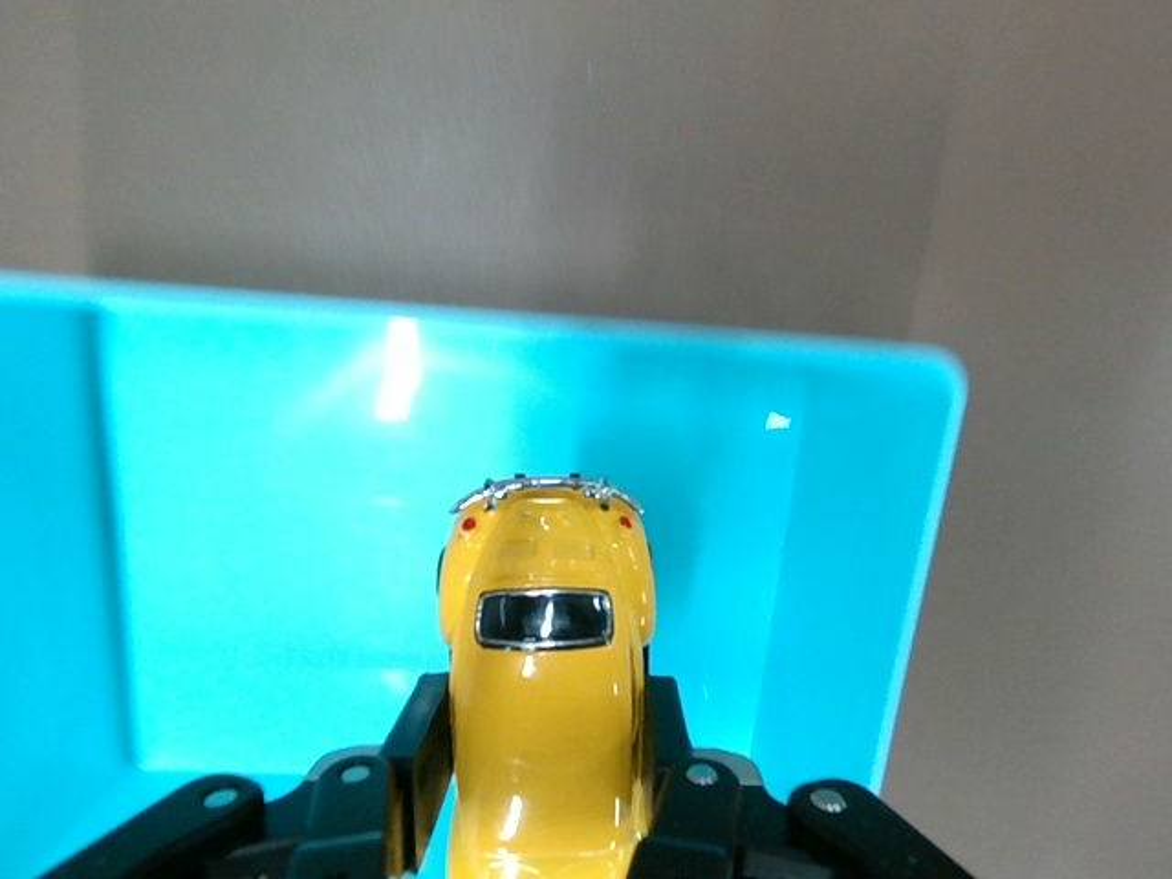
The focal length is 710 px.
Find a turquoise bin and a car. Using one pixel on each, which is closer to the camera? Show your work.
Turquoise bin: at (233, 467), depth ≈ 29.6 cm
Car: at (546, 581), depth ≈ 13.8 cm
Depths: 13.8 < 29.6
Closer to the camera: car
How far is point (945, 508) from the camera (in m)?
0.323
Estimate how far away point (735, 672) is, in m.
0.334
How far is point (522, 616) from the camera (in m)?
0.134
